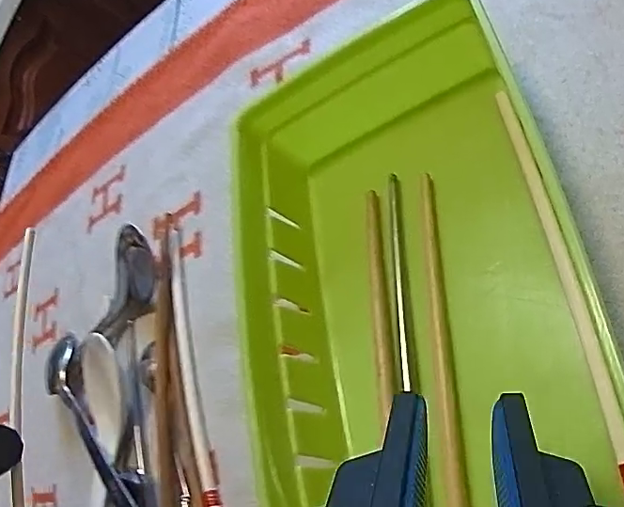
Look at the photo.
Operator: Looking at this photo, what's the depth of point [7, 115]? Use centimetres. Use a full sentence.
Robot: The distance between the lens and point [7, 115] is 82.0 cm.
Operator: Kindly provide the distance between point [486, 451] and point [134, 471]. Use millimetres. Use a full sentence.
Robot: The direct distance between point [486, 451] and point [134, 471] works out to 193 mm.
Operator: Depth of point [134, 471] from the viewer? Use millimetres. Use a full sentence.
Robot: The distance between the lens and point [134, 471] is 282 mm.
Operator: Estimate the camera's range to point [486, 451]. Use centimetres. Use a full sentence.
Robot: Point [486, 451] sits 17.7 cm from the camera.
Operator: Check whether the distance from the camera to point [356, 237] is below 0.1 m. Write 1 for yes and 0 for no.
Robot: 0
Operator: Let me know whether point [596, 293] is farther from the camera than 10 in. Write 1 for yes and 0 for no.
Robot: 0
